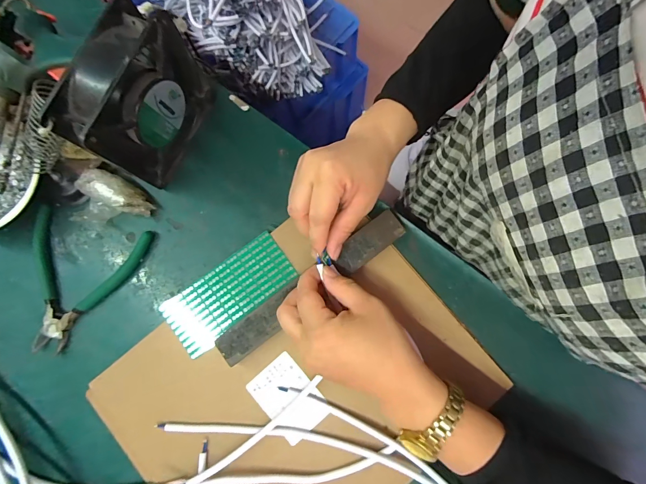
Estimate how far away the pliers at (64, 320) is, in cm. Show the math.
Edge pixels: (44, 203), (43, 348)
Real span parallel to the image plane: about 14.1 cm
Apparent span = sqrt((44 - 43)^2 + (348 - 203)^2) = 145 px
Focal length: about 330 px
Distance from the camera = focal length * real span / apparent span = 330 * 14.1 / 145 = 32.1 cm
